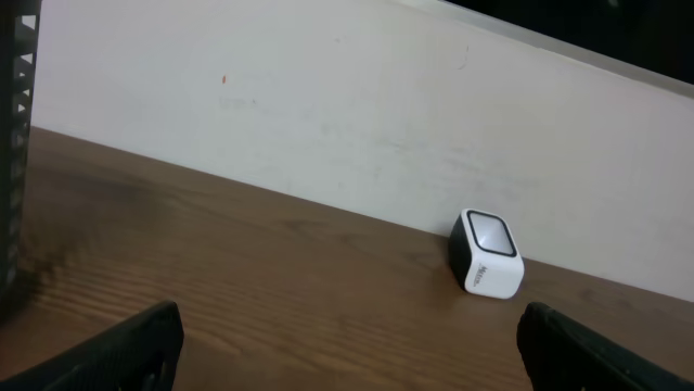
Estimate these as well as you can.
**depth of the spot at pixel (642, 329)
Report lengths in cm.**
roughly 56.7 cm

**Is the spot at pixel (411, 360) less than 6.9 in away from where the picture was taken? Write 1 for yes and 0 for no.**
0

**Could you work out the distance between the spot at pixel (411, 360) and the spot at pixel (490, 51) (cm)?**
roughly 44.2 cm

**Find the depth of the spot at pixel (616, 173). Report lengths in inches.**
roughly 23.7 in

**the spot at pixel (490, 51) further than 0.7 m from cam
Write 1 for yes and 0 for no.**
0

